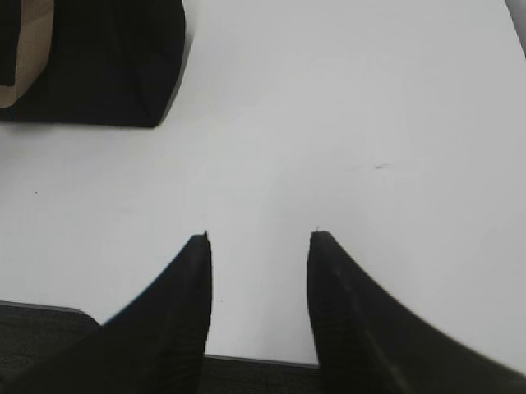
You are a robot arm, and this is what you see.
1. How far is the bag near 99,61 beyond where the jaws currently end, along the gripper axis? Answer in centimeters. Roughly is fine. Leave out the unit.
26
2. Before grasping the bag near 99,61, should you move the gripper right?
no
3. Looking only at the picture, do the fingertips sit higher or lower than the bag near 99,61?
lower
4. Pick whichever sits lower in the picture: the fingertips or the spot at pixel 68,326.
the spot at pixel 68,326
